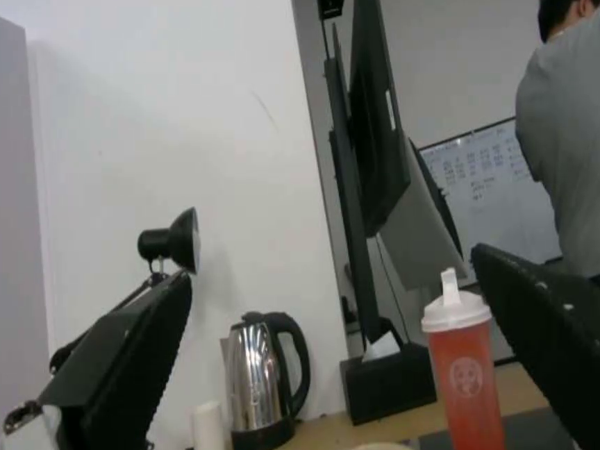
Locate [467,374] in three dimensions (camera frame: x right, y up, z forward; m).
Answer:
(0.206, -0.138, 0.413)

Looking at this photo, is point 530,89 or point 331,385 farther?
point 530,89

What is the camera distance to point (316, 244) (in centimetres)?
93.8

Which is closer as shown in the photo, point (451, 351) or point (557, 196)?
point (451, 351)

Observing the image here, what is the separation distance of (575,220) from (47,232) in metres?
1.72

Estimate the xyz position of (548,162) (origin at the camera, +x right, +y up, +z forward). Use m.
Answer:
(0.900, 0.168, 1.227)

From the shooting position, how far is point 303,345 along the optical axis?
0.85m

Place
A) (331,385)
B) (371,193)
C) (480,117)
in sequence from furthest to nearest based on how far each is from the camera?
(480,117)
(371,193)
(331,385)

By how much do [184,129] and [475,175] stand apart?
2527 millimetres

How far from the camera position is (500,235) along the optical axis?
9.002 feet

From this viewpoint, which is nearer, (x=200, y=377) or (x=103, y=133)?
(x=200, y=377)

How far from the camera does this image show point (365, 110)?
3.480ft

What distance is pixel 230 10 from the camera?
103.4 cm

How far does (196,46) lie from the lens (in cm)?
103.6

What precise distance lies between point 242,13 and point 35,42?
67.4cm

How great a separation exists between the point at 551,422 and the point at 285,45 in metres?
0.91

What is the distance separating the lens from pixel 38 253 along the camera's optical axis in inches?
39.00

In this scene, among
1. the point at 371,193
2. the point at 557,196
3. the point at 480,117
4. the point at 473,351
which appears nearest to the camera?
the point at 473,351

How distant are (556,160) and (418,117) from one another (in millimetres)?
1907

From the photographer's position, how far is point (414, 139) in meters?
3.01

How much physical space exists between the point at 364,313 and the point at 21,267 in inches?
38.51

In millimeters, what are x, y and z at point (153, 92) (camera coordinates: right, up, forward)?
(-443, 301, 1036)

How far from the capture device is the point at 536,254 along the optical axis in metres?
2.70
